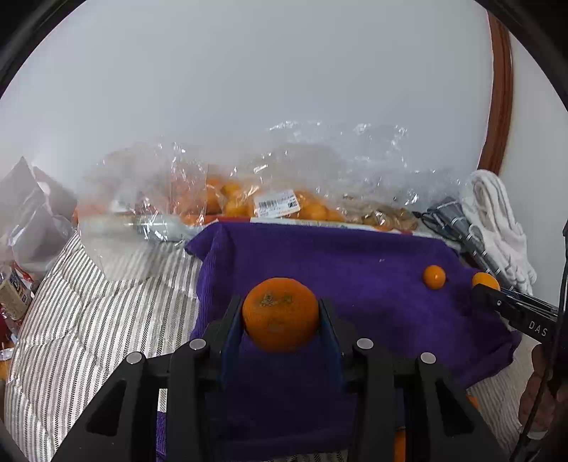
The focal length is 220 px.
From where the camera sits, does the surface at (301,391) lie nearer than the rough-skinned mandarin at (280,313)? no
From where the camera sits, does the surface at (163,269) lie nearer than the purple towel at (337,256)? yes
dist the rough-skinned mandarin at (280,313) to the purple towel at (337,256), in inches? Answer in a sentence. The actual distance between the rough-skinned mandarin at (280,313) and the purple towel at (337,256) is close to 6.5 in.
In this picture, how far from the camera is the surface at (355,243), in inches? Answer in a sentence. From the lens, the surface at (355,243) is about 10.0 in away.
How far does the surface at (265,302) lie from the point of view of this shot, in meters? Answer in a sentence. The distance between the lens and the surface at (265,302) is 0.102 m.
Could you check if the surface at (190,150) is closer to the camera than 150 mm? no
